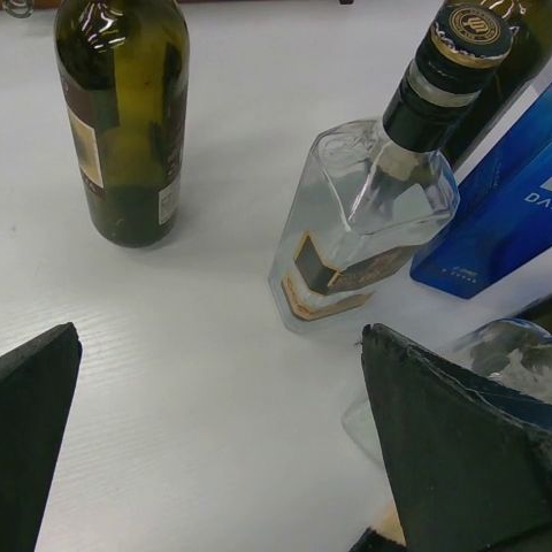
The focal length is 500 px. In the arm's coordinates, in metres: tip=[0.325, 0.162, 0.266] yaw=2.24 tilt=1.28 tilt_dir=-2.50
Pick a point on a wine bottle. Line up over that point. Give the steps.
Wine bottle: pixel (539, 25)
Going straight down, the gripper lands at: (194, 425)
Gap right in the image: about 0.186 m
Gap up in the image: about 0.200 m
Image right, in the arm's axes = (cos(yaw), sin(yaw)) = (cos(2.24), sin(2.24)) = (-0.620, 0.784)
Image up, in the arm's axes = (-sin(yaw), cos(yaw)) = (-0.784, -0.620)
Move = gap right * image right + gap up * image up = 0.186 * (-0.620, 0.784) + 0.200 * (-0.784, -0.620) = (-0.272, 0.022) m
Target = tip + move = (0.325, 0.162) + (-0.272, 0.022) = (0.053, 0.184) m
Length of the move = sqrt((-0.272)^2 + 0.022^2) = 0.273 m
Lined up before the move (within 0.02 m)? 0.273 >= 0.02, so no
